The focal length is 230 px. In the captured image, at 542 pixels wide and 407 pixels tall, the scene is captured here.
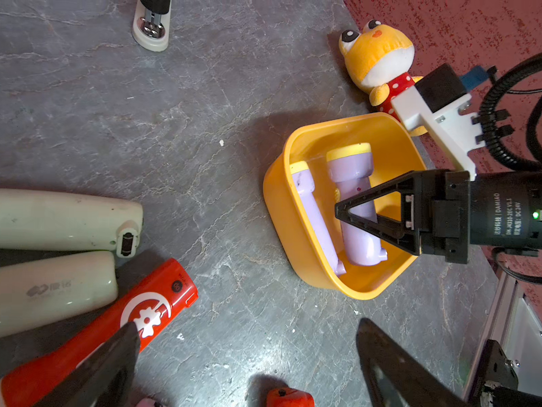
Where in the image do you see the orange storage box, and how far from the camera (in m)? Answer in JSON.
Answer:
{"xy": [291, 229], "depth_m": 0.223}

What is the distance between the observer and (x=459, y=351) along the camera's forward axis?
375 mm

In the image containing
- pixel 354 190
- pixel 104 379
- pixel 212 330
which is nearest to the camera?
pixel 104 379

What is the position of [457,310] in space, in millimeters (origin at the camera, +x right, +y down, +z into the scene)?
(298, 162, 404)

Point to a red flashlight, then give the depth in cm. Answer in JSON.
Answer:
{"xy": [153, 309], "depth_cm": 14.8}

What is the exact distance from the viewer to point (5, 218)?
0.116 metres

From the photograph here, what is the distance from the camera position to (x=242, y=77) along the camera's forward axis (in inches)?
11.75

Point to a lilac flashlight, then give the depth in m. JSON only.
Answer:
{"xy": [361, 241], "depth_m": 0.253}

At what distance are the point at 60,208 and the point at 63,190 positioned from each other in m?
0.044

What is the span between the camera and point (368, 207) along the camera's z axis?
245 mm

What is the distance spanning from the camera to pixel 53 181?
0.526 feet

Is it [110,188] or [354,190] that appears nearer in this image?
[110,188]

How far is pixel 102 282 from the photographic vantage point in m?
0.134

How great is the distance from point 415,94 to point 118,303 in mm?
279

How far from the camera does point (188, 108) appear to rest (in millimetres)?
243

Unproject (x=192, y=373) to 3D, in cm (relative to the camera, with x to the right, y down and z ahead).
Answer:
(-6.3, 12.7, 17.8)

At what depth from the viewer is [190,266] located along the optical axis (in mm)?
199

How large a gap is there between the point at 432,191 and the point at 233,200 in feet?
0.572

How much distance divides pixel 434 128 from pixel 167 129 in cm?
24.1

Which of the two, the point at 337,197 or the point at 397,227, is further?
the point at 337,197
